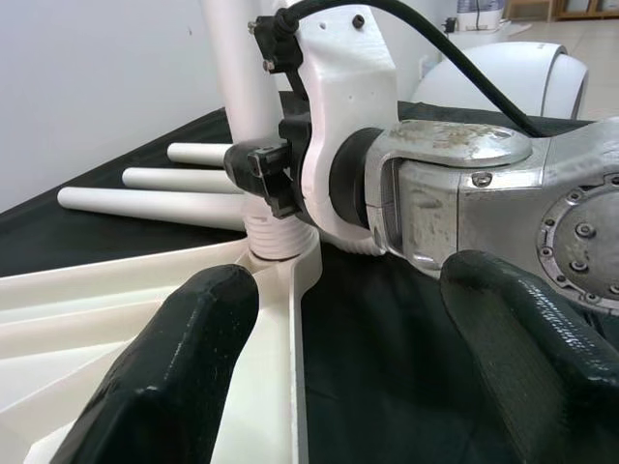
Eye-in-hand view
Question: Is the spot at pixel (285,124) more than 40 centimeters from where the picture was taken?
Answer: no

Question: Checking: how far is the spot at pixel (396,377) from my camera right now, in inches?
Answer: It's about 8.6 inches away.

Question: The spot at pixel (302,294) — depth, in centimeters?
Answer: Looks like 28.5 centimeters.

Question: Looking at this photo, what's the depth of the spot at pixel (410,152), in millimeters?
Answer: Around 149 millimeters.

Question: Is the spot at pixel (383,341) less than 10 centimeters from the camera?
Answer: no

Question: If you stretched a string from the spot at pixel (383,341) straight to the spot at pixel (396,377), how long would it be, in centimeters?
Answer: It comes to 2.6 centimeters.

